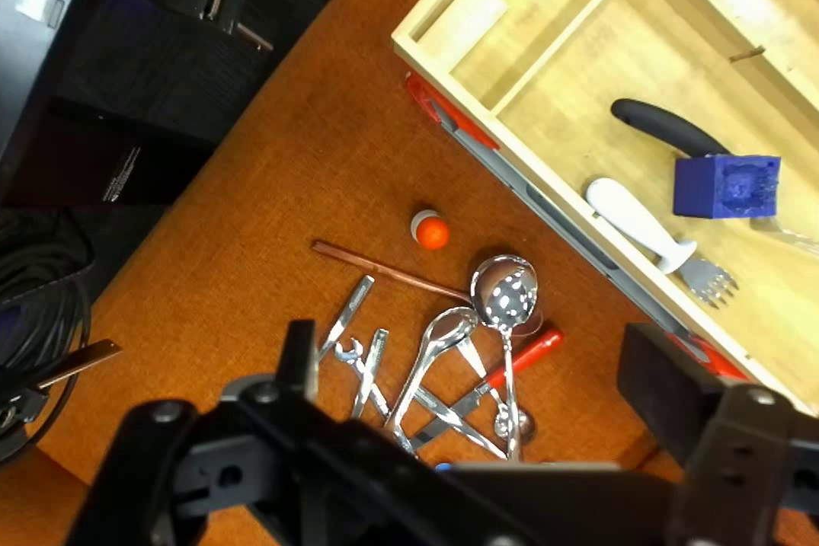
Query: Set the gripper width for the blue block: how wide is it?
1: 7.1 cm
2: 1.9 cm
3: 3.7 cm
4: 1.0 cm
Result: 3
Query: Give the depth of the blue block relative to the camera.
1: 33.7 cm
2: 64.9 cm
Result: 1
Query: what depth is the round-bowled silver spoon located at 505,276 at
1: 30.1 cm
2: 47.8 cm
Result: 2
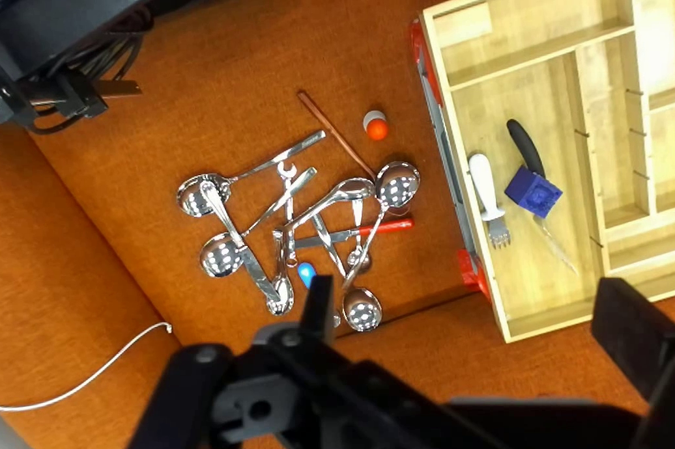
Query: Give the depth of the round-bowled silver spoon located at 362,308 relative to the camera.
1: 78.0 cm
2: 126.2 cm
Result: 1
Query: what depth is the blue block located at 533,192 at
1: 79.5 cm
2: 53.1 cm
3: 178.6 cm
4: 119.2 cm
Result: 2
